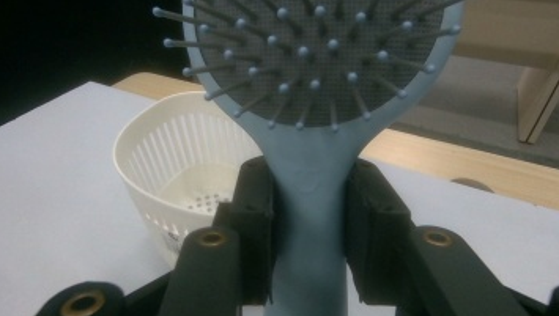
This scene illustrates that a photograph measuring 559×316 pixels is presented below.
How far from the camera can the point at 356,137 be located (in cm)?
8.6

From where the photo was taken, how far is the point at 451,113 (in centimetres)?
171.4

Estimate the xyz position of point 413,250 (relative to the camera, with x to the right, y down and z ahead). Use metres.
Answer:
(0.026, 0.018, 0.068)

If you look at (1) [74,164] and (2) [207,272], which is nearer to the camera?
(2) [207,272]

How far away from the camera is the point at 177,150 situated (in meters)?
0.298

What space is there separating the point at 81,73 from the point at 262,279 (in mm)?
1366

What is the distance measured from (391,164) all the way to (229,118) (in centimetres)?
21.0

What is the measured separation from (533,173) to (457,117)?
1453 millimetres

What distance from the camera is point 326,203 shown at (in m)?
0.091

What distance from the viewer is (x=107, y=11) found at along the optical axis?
1234 mm

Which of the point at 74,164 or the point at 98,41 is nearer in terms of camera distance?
the point at 74,164

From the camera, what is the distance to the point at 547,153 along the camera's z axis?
1.451 m

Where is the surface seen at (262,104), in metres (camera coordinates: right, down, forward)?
(-0.004, -0.014, 0.087)

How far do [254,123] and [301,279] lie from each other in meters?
0.044

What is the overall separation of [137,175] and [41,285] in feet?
0.380

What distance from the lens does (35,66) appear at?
106.8cm

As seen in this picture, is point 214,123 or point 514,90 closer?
point 214,123

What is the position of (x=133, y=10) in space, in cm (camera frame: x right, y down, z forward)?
(-57.3, -57.9, 132.8)

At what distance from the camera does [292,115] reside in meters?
0.086

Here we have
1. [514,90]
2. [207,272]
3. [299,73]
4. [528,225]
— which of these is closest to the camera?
[207,272]

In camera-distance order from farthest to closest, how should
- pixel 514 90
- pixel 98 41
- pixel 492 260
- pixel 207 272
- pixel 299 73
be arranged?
pixel 514 90 → pixel 98 41 → pixel 492 260 → pixel 299 73 → pixel 207 272

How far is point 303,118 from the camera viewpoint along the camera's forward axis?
84 millimetres

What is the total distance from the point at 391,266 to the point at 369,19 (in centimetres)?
5.6
